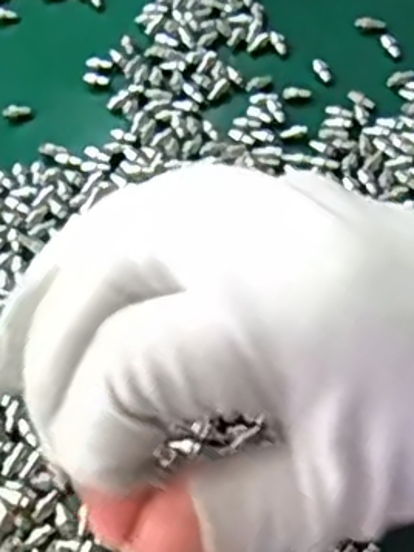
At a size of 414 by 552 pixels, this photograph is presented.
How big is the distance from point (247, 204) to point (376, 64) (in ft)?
0.549

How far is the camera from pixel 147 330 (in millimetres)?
171

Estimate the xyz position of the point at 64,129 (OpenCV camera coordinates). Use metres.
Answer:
(-0.052, -0.053, 0.336)

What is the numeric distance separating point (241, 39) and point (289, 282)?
201 millimetres

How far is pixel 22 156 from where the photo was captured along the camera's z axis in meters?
0.331

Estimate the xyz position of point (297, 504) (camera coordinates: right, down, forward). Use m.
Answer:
(0.018, 0.045, 0.183)

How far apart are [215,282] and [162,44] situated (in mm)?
203

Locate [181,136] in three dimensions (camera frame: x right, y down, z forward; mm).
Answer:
(-9, -50, 327)

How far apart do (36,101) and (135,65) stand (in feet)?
0.129

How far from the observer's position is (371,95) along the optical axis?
329mm

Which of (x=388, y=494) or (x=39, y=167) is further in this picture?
(x=39, y=167)

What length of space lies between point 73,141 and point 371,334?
0.186 meters

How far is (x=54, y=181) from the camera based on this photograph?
32.1 centimetres

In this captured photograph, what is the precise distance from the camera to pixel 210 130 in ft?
1.071

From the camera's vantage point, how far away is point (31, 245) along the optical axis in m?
0.306

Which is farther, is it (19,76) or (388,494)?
(19,76)

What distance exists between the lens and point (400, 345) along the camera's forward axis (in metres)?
0.175

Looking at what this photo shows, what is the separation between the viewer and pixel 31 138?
0.336 metres

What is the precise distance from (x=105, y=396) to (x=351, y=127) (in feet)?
0.594

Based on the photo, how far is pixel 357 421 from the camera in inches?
6.97

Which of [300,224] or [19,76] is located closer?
[300,224]
